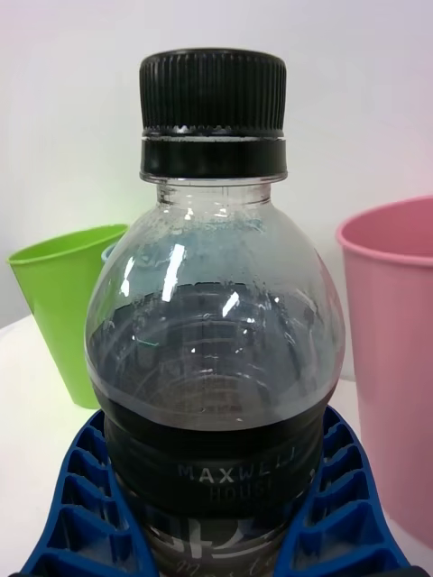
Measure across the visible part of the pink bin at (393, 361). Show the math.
Physical size: about 24.3 cm
Edge pixels: (385, 206), (385, 509)
Size in the image = 509 - 206 = 303 px
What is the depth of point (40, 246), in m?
0.512
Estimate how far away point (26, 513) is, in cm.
34.8
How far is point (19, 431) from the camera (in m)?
0.473
